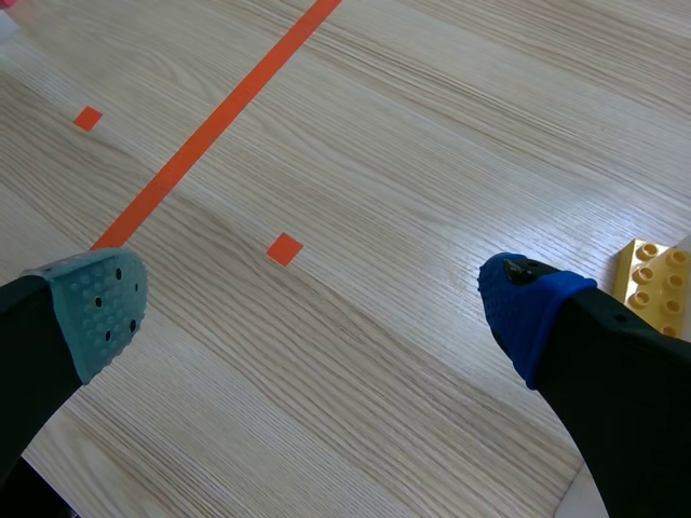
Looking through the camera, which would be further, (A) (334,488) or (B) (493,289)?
(A) (334,488)

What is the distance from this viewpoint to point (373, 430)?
26.1 centimetres

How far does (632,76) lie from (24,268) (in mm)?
493

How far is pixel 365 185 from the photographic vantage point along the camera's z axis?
316mm

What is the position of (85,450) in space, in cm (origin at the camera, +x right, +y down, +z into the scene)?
(-17.2, 12.5, 27.0)

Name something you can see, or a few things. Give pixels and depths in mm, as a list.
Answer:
- yellow brick (655, 283): 256 mm

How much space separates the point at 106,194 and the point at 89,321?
28.2 centimetres

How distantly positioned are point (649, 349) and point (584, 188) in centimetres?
27.3

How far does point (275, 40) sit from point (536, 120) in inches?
9.04

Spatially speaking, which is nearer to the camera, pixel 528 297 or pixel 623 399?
pixel 623 399

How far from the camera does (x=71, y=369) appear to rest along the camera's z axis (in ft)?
0.29

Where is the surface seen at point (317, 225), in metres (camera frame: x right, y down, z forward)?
(-0.025, -0.023, 0.309)

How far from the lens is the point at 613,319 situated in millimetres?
76

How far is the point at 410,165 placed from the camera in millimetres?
318

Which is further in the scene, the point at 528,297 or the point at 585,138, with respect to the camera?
the point at 585,138

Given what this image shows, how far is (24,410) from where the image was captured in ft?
0.26

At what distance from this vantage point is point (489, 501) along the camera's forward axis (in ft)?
0.80

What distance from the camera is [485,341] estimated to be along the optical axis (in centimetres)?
27.3
